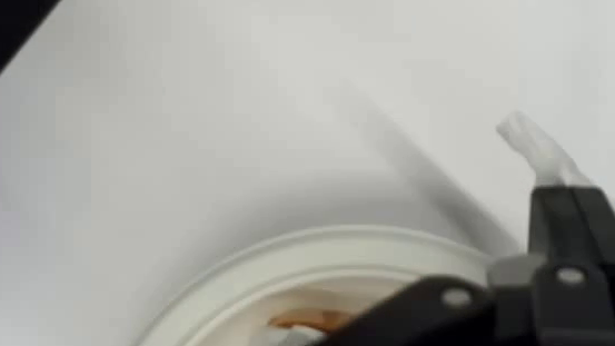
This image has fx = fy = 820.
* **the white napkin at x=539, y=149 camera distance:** 8.9 in.
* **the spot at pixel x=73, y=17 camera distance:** 9.5 in.
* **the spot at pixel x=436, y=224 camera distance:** 9.3 in.
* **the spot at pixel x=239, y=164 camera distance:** 9.5 in.
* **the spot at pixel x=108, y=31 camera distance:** 9.5 in.
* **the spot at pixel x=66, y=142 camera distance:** 9.7 in.
